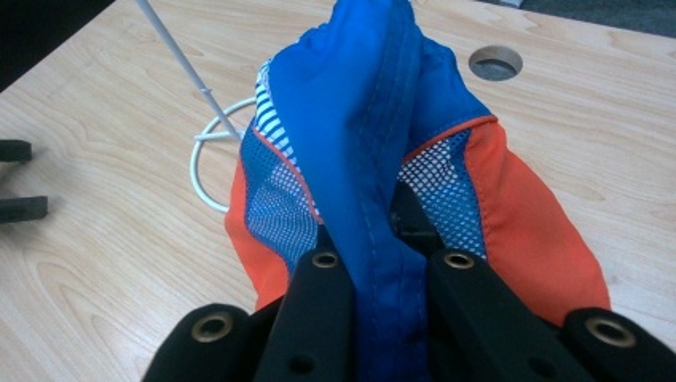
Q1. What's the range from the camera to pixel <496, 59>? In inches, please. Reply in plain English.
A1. Pixel <496, 59> appears at a camera distance of 14.1 inches.

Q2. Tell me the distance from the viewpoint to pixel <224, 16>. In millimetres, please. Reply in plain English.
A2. Pixel <224, 16> appears at a camera distance of 457 millimetres.

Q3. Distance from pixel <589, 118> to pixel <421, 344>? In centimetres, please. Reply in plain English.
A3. The actual distance between pixel <421, 344> and pixel <589, 118> is close to 31.2 centimetres.

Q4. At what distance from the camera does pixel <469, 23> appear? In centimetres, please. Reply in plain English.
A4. The estimated depth of pixel <469, 23> from the camera is 37.7 centimetres.

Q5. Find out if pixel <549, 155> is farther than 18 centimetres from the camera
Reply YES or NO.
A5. YES

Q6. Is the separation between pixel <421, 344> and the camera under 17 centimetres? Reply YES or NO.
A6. YES

